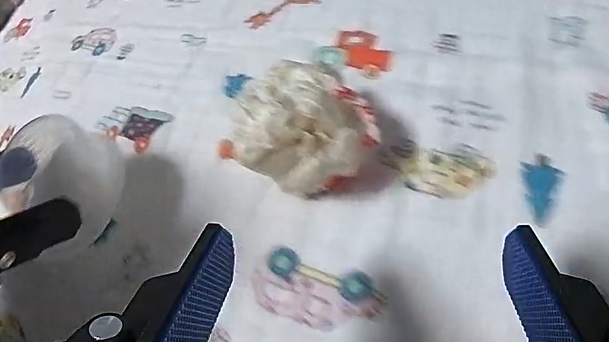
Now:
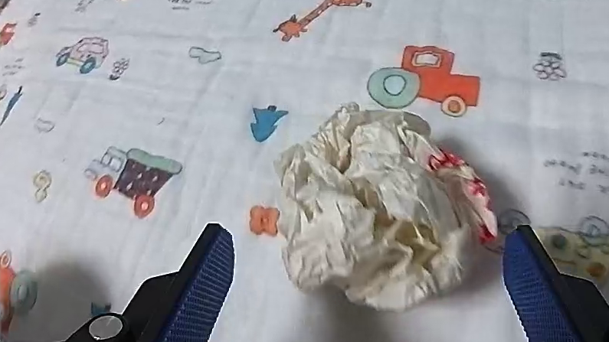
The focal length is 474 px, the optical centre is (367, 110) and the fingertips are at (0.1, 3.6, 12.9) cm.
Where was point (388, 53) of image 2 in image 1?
[328, 36]
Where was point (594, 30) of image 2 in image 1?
[489, 18]
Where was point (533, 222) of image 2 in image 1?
[418, 146]
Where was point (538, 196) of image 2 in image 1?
[424, 129]
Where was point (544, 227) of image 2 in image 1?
[425, 149]
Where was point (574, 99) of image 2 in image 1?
[461, 66]
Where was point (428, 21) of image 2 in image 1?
[361, 13]
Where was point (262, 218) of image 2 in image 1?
[228, 148]
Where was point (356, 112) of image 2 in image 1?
[291, 63]
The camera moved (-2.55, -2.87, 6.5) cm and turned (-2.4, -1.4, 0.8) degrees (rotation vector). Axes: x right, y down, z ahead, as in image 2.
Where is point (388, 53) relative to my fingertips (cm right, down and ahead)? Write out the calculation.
Same point in image 1: (328, 36)
Lens distortion: small
Without the rotation = (328, 36) rotated by (2.4, 1.4, -0.8) degrees = (338, 16)
Shift in x = 338 - 388 = -50 px
Pixels from centre = 338 - 367 = -29 px
Depth = (focal length * move right - pixels from centre * move ahead) / shift = (474 * (-2.55) - (-29) * 6.5) / (-50) = (-1208.7 - (-188.5)) / (-50) = -1020.2 / (-50) = 20.4 cm
Right of the camera = (x - centre x) * depth / focal length = (388 - 367) * 20.4 / 474 = 0.9 cm
Down from the camera = (y - centre y) * depth / focal length = (53 - 110) * 20.4 / 474 = -2.5 cm
From the fingertips = (right, down, depth) - fingertips = (0.9, -2.5, 20.4) - (0.1, 3.6, 12.9) = (0.8, -6.1, 7.5) cm
Would the fingertips close on that exact spot? no
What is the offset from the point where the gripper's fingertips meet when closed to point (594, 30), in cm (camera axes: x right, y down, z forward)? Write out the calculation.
Same point in image 1: (489, 18)
Lens distortion: too large to triangulate
Depth ~ 18.6 cm
Right of the camera ~ 9.8 cm
Down from the camera ~ -3.4 cm
From the fingertips = (right, down, depth) - fingertips = (9.8, -3.4, 18.6) - (0.1, 3.6, 12.9) = (9.7, -7.0, 5.7) cm
Would the fingertips close on that exact spot? no
